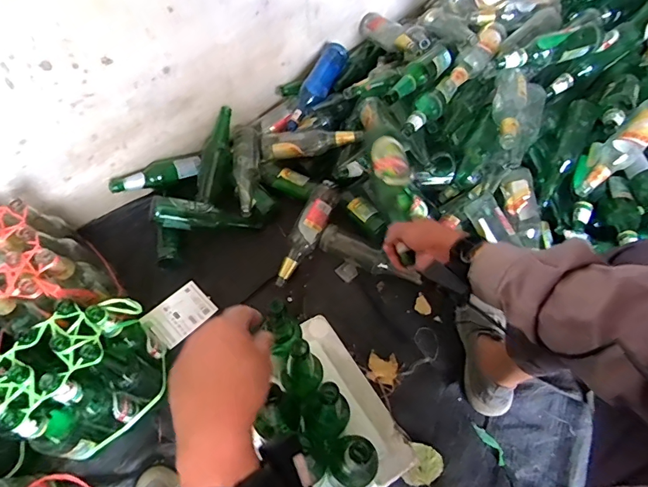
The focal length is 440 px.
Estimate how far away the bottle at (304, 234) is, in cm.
106.8
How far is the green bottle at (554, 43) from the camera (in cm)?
100.9
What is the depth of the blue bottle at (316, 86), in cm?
116.4
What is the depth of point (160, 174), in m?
1.05
